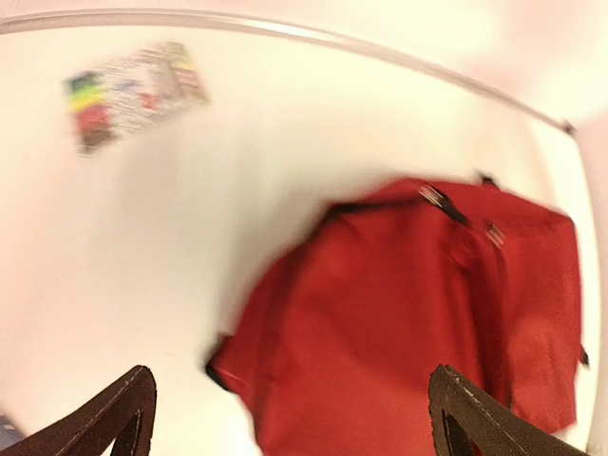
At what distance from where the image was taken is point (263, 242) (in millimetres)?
307

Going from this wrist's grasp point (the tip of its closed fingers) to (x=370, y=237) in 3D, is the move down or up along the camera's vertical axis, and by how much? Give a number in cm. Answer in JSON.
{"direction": "up", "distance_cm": 3.8}

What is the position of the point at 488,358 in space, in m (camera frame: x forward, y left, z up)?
(0.234, -0.171, -0.121)

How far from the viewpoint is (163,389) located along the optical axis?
253 mm

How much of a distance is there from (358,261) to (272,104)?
200 millimetres

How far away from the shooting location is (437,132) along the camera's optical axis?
0.397 m

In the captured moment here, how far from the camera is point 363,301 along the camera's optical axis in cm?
24.6

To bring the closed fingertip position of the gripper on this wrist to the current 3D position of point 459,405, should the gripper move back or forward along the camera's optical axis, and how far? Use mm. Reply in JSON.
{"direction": "back", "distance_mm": 20}

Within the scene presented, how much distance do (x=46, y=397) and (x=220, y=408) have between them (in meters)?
0.180

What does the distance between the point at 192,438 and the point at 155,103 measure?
0.337 meters

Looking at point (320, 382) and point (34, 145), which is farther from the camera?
point (34, 145)

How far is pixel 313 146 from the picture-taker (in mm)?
343

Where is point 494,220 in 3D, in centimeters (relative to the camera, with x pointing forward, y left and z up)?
(29.4, -20.7, 0.1)

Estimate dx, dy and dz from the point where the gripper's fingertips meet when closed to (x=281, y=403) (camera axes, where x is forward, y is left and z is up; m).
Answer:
(0.120, 0.011, -0.082)

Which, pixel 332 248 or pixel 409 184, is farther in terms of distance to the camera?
pixel 409 184

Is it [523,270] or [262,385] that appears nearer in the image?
[262,385]

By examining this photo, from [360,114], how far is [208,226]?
0.221 meters

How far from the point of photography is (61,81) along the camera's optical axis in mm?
286

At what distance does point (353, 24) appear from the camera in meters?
0.395

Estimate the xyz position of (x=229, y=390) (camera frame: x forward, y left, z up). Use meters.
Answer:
(0.266, 0.061, -0.155)

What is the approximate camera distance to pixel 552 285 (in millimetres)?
268

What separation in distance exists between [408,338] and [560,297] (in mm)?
206

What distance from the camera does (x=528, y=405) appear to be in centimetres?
21.8

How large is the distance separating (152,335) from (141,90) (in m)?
0.249

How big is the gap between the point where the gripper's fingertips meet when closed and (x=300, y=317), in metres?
0.139
